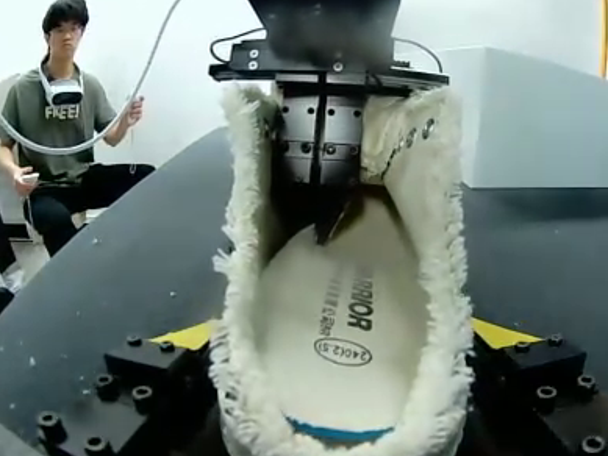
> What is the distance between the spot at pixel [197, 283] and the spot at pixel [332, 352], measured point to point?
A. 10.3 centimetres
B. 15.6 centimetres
A. 10.3 centimetres
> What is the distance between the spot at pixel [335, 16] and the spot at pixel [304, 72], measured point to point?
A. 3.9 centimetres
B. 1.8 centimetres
A. 3.9 centimetres
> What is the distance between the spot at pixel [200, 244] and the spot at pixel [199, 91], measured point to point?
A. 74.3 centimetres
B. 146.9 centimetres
B. 146.9 centimetres
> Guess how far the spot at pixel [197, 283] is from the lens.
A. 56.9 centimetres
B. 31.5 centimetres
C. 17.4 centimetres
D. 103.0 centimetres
C. 17.4 centimetres
